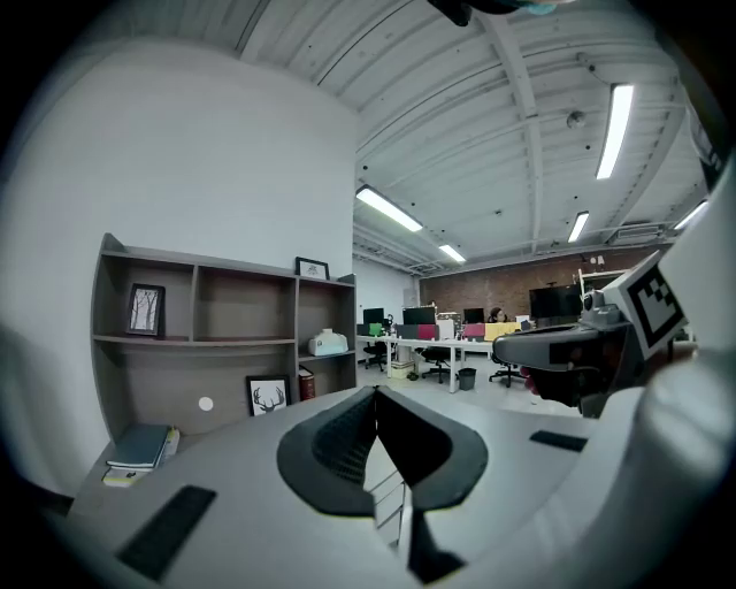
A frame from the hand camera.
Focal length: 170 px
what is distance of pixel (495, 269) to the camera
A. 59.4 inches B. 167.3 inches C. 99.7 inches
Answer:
B
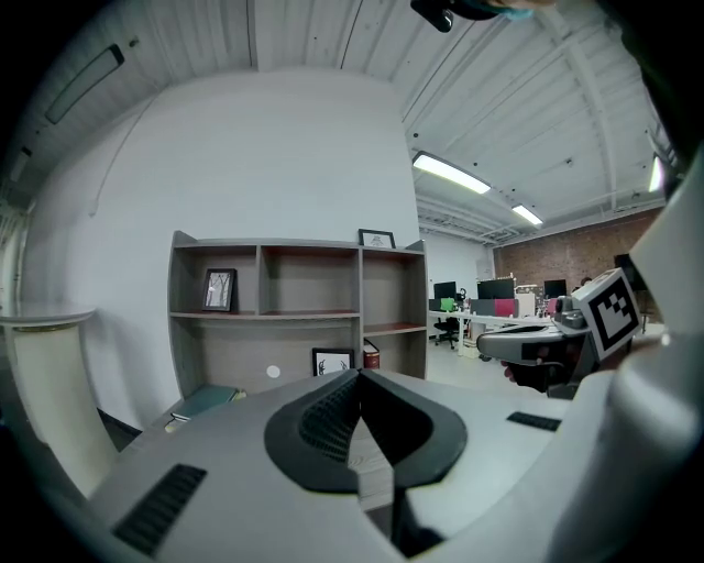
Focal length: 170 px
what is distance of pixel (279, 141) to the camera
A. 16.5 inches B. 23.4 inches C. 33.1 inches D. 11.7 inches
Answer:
B
